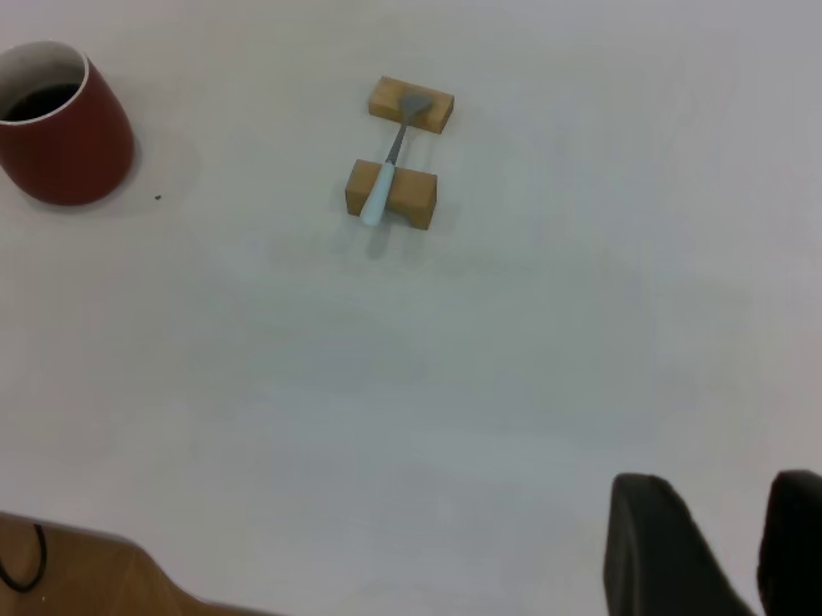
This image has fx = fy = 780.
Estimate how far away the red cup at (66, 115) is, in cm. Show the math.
Actual size: about 10.9 cm
Edges: (66, 45), (66, 204)
Size in pixels = 204 - 45 = 159 px
Depth = focal length * actual size / size in pixels = 780 * 10.9 / 159 = 53.5 cm
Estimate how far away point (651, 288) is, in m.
0.54
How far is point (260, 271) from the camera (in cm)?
54.9
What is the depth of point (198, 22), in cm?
67.4
